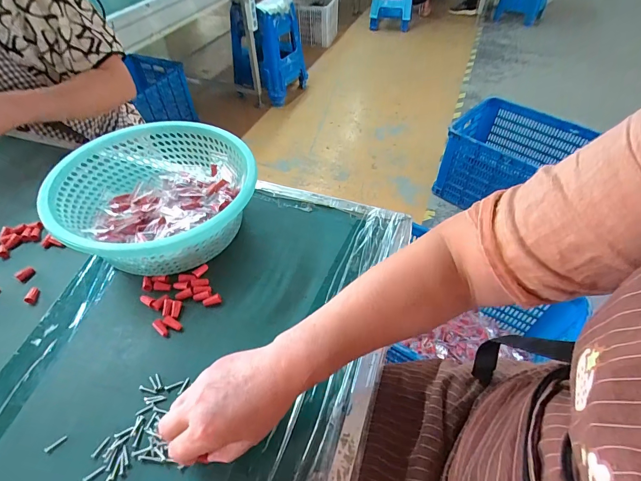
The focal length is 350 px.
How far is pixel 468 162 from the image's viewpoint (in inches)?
61.58

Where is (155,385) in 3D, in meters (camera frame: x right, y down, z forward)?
(-0.189, 0.166, 0.398)

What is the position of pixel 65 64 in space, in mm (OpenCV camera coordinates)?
(-525, -363, 716)

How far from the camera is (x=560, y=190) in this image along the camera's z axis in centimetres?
25.1

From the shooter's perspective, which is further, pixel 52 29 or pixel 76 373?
pixel 52 29

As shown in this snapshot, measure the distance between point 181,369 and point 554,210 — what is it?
407mm

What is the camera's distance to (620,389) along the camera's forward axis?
0.19 m

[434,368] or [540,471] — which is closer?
[540,471]

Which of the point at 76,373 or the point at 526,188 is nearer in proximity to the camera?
the point at 526,188

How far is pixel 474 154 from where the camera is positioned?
5.014 feet

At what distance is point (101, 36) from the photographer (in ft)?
2.38

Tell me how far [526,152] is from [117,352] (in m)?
1.84

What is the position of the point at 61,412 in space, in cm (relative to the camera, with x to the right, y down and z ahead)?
(-28.4, 18.8, 38.1)

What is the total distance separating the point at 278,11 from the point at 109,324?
1993 mm

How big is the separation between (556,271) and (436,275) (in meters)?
0.09

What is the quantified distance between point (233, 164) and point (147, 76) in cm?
189.0

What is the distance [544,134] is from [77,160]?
1835mm

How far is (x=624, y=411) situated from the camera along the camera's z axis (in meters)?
0.18

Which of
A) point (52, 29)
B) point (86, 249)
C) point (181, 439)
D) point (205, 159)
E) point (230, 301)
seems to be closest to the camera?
point (181, 439)

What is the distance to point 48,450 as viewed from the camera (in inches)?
14.10

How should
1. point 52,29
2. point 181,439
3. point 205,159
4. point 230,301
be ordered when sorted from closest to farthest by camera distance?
point 181,439, point 230,301, point 205,159, point 52,29

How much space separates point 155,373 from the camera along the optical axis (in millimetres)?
407

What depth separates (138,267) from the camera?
461mm
